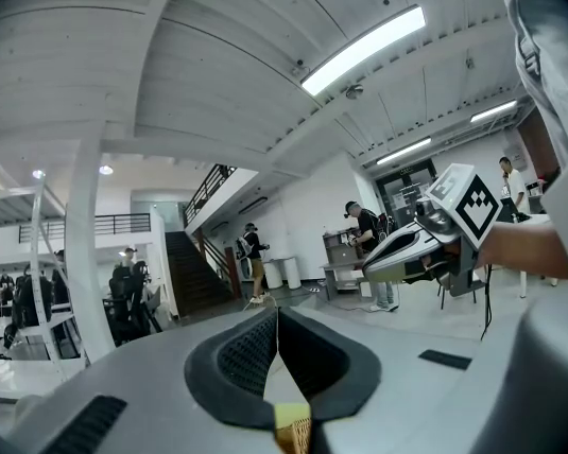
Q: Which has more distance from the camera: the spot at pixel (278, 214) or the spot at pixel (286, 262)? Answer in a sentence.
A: From the camera's viewpoint, the farther of the spot at pixel (286, 262) and the spot at pixel (278, 214) is the spot at pixel (278, 214).
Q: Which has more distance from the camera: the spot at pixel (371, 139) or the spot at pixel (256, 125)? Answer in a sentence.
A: From the camera's viewpoint, the farther of the spot at pixel (256, 125) and the spot at pixel (371, 139) is the spot at pixel (371, 139).
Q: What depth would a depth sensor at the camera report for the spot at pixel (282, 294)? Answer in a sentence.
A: Looking through the camera, the spot at pixel (282, 294) is about 3.35 m away.
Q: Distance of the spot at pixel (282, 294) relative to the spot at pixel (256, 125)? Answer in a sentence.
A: The estimated distance from the spot at pixel (282, 294) to the spot at pixel (256, 125) is 3.22 m.
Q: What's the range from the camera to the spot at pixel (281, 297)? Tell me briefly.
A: The depth of the spot at pixel (281, 297) is 3.17 m.
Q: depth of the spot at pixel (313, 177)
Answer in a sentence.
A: The z-distance from the camera to the spot at pixel (313, 177) is 3.56 m.
